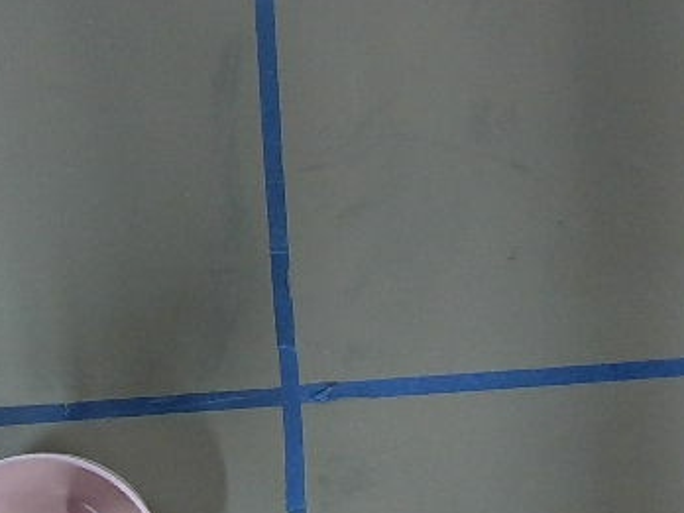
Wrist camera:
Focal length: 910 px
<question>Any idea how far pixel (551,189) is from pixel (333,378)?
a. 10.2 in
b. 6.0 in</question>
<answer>b</answer>
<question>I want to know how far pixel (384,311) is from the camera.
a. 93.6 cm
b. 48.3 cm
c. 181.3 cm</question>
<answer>b</answer>
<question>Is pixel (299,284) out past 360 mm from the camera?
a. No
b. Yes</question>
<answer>b</answer>
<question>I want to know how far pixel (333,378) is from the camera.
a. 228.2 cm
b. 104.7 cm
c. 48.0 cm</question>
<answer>c</answer>
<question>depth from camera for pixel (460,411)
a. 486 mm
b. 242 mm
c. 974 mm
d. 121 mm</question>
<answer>a</answer>
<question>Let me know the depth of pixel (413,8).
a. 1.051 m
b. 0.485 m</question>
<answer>b</answer>
